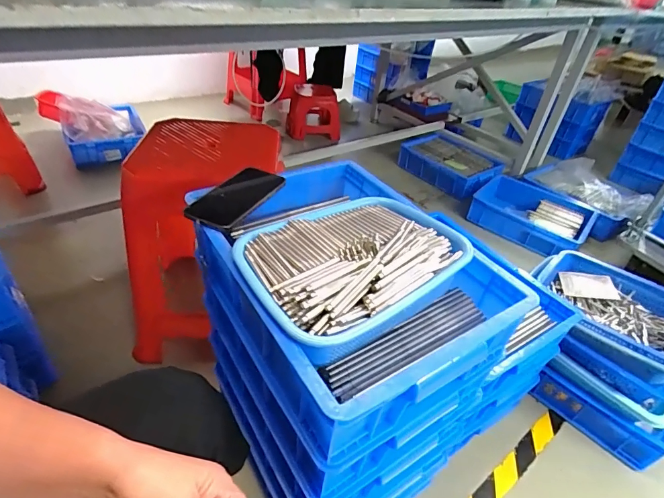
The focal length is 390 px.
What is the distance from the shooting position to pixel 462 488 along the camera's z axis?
0.76m

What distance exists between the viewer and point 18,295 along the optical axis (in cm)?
77.0

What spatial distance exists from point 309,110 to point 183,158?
1.28 metres

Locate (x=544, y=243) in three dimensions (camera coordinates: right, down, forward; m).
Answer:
(0.757, -0.020, 1.384)

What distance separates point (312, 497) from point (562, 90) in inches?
75.16

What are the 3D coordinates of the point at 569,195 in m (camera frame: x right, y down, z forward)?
(0.972, -0.219, 1.588)

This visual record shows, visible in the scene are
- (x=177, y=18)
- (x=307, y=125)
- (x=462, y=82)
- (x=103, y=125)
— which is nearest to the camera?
(x=177, y=18)

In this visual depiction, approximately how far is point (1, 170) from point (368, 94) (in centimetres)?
196.5

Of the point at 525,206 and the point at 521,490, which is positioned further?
the point at 525,206

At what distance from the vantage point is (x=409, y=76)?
2.28 meters

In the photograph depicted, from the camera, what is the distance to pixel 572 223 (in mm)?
1438

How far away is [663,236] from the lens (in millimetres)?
1247

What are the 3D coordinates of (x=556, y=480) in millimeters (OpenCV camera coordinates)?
(463, 477, 799)

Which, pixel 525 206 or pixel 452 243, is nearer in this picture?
pixel 452 243

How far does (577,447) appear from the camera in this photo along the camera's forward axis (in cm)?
85.4

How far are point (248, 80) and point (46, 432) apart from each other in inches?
73.48

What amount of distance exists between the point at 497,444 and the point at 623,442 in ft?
0.84

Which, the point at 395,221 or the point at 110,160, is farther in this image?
the point at 110,160

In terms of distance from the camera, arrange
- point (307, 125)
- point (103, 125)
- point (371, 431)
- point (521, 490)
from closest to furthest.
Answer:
point (371, 431) < point (521, 490) < point (103, 125) < point (307, 125)

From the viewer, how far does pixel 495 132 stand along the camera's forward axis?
7.482 feet

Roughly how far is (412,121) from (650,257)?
114.2 centimetres

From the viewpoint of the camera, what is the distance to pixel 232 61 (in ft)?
5.20

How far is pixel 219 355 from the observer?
67.9 cm
